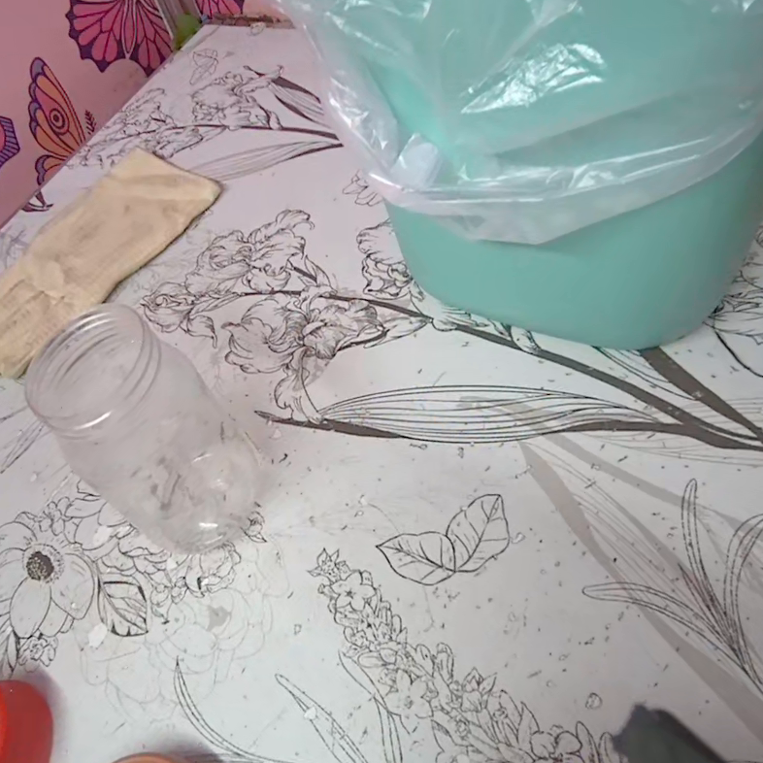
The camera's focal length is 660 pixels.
(1) When painting this scene from back to front, would the jar at pixel (158, 447) be painted after the beige glove at pixel (146, 201)?
Solution: yes
(2) Assuming they are the same real size, which would fill more of this camera's frame, the beige glove at pixel (146, 201) or the jar at pixel (158, 447)?
Solution: the jar
